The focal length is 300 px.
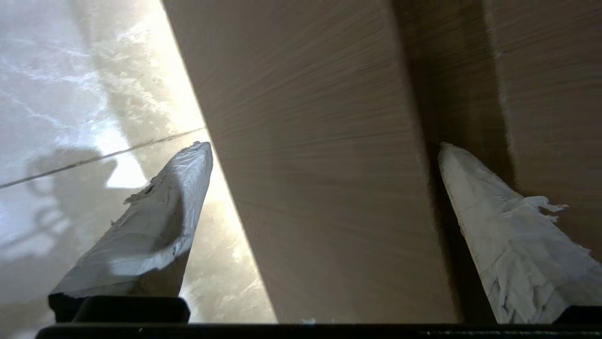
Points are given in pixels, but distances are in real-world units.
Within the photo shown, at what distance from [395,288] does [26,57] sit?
1.606 feet

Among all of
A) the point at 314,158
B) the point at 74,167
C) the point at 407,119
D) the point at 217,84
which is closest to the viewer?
the point at 407,119

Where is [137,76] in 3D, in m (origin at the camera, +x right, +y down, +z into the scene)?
(-0.239, -0.139, 0.434)

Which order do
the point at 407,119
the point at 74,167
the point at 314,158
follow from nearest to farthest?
the point at 407,119, the point at 314,158, the point at 74,167

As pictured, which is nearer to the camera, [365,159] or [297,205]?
[365,159]

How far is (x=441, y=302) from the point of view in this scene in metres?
0.133

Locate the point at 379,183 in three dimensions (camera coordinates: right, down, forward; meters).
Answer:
(0.034, 0.005, 0.135)

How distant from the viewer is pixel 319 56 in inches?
5.44

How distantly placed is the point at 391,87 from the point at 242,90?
0.116 meters

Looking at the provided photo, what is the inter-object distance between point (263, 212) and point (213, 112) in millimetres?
95

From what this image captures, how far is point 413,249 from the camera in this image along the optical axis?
0.133 metres

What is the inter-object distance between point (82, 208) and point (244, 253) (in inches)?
9.93

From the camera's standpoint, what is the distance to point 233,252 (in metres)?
0.524

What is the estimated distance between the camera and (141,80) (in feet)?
1.434

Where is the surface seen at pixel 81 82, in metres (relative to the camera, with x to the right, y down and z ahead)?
(-0.295, -0.119, 0.400)

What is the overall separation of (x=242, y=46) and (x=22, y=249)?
1.295ft

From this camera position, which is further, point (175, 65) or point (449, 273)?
point (175, 65)

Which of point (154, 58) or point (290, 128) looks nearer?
point (290, 128)

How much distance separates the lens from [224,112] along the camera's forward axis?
0.238 metres

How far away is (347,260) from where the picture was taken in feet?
0.572

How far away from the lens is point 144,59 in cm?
43.9

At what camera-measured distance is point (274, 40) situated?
16.1 centimetres

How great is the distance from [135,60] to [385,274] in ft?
1.478
